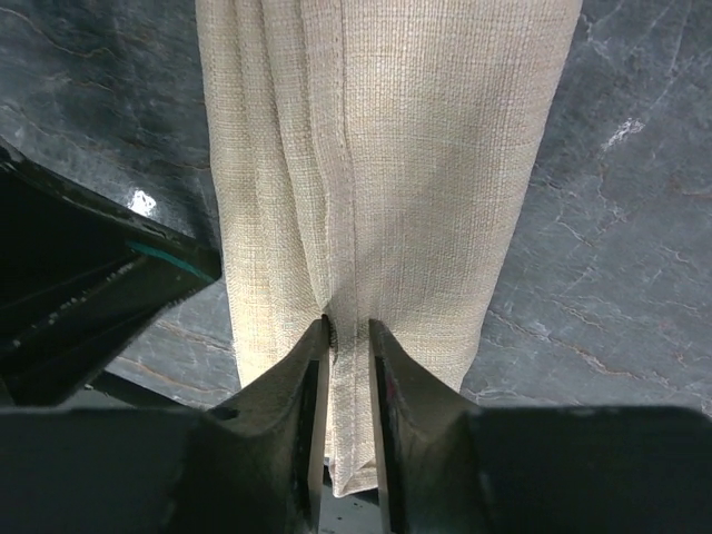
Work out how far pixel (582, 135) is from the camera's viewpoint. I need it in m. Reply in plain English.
The camera sees pixel (582, 135) at a depth of 0.126 m.
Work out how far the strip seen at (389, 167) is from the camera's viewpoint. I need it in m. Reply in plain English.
The camera sees the strip seen at (389, 167) at a depth of 0.124 m.
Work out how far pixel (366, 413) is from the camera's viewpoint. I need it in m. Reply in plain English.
The camera sees pixel (366, 413) at a depth of 0.176 m.
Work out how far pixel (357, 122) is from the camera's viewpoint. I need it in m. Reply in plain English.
The camera sees pixel (357, 122) at a depth of 0.116 m.
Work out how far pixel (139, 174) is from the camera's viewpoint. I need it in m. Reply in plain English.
The camera sees pixel (139, 174) at a depth of 0.151 m.
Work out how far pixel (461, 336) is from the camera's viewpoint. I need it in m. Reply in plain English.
The camera sees pixel (461, 336) at a depth of 0.160 m.
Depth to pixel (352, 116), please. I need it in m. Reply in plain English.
Pixel (352, 116) sits 0.115 m from the camera.
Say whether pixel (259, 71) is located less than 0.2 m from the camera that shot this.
Yes.
